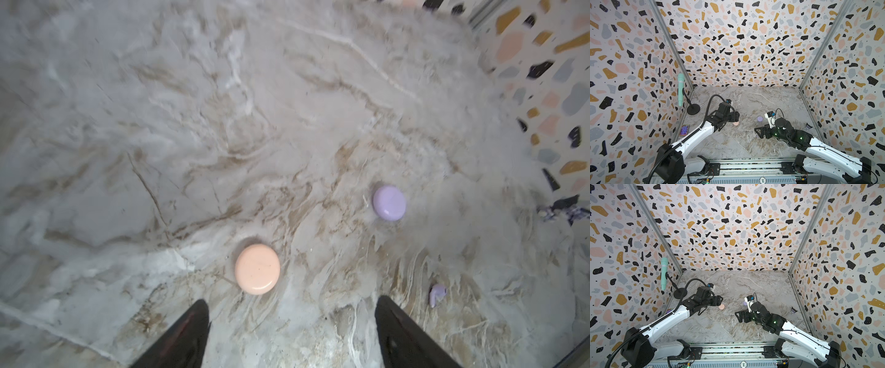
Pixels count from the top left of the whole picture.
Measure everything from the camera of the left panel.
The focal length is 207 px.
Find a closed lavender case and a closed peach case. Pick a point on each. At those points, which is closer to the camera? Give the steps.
Closed lavender case: pixel (389, 203), depth: about 29.8 cm
Closed peach case: pixel (258, 269), depth: about 22.4 cm
Comparison: 22.4 < 29.8
Closer: closed peach case
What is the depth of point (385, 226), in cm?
30.8
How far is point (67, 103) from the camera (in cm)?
23.1
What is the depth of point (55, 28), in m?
0.248
